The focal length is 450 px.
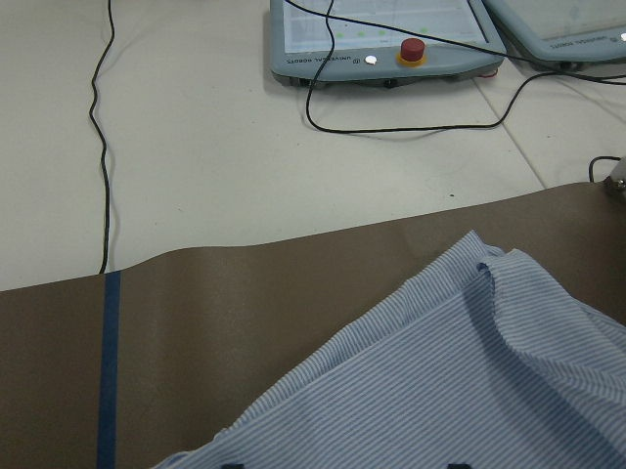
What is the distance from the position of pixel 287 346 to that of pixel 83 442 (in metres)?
0.12

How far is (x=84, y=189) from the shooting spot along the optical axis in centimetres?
48.0

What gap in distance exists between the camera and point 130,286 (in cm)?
30.3

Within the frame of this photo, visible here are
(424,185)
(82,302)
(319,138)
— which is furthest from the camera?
(319,138)

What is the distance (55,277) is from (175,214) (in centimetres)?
12.2

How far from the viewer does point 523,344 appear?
11.05 inches

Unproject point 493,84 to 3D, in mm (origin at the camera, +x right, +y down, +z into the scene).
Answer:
(239, -203, 604)

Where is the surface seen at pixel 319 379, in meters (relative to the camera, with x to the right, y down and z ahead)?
(0.003, 0.084, 0.267)

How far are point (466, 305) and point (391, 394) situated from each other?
0.262 feet

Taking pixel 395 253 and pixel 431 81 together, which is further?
pixel 431 81

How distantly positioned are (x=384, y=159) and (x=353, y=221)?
0.10 meters

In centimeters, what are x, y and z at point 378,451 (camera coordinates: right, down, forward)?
(3.5, 11.7, 24.7)

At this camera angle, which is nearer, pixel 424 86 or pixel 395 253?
pixel 395 253

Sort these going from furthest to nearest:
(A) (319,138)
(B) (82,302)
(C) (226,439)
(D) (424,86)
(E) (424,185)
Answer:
(D) (424,86) → (A) (319,138) → (E) (424,185) → (B) (82,302) → (C) (226,439)

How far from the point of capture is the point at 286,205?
18.58 inches

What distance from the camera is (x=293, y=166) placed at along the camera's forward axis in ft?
1.66

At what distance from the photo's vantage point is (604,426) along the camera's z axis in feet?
0.84

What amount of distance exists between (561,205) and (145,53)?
0.55 meters

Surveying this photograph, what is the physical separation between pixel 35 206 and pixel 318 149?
0.997 ft

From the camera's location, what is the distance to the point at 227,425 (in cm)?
25.6

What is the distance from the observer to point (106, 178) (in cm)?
48.9

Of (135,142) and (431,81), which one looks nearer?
(135,142)

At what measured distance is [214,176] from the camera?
49.5cm
